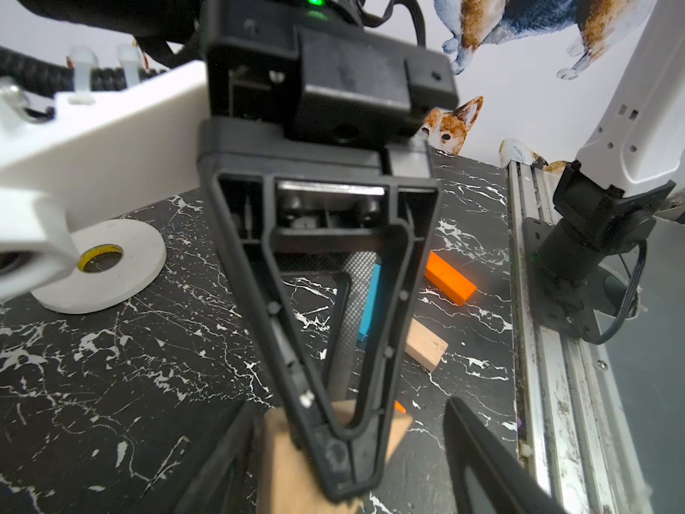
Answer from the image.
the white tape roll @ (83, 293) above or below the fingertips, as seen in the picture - above
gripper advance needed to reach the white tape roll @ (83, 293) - 7 in
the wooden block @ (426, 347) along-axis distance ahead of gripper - 6 in
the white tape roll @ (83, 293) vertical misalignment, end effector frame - down 3 in
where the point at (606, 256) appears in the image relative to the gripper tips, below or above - above
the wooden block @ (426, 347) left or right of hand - right
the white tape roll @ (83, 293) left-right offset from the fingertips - left 10 in
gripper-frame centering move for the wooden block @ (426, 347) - right 3 in / down 5 in
